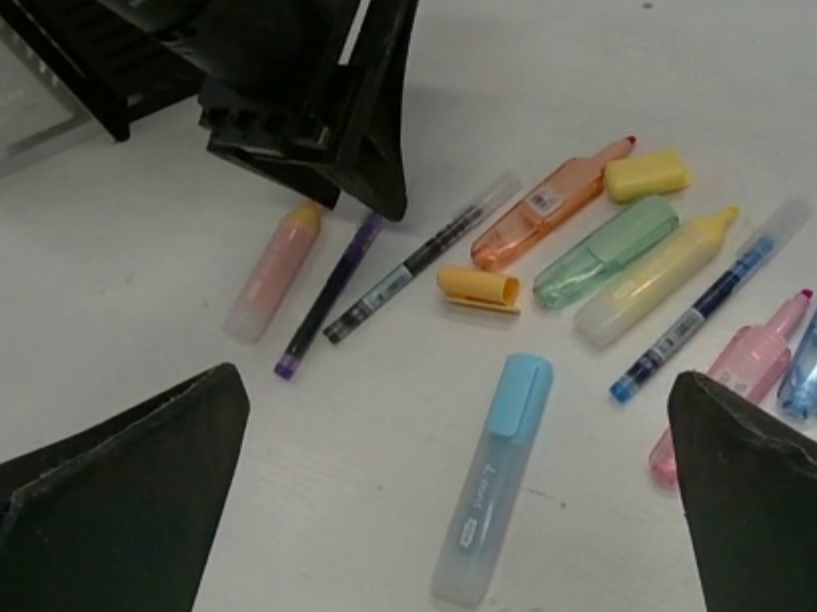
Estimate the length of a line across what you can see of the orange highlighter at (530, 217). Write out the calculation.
Actual span ≈ 11.7 cm
Endpoints: (474, 261), (634, 138)
Span in the image = √((634 - 474)² + (261 - 138)²) = 202 px
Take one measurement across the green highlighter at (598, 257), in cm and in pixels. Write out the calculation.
Actual span ≈ 8.6 cm
Endpoints: (539, 302), (670, 204)
Span in the image = √((670 - 539)² + (302 - 204)²) = 164 px
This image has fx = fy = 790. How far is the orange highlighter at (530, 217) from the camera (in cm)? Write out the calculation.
Distance = focal length · actual span / span in the image = 790 · 11.7 / 202 = 45.8 cm
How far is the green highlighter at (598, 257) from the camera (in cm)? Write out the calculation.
Distance = focal length · actual span / span in the image = 790 · 8.6 / 164 = 41.4 cm
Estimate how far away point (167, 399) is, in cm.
12.5
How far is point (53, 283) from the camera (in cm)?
51.0
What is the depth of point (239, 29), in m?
0.32
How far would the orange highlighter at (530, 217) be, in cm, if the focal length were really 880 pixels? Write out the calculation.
Distance = focal length · actual span / span in the image = 880 · 11.7 / 202 = 51.0 cm
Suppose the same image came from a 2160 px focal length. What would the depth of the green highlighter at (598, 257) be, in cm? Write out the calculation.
Distance = focal length · actual span / span in the image = 2160 · 8.6 / 164 = 113.3 cm
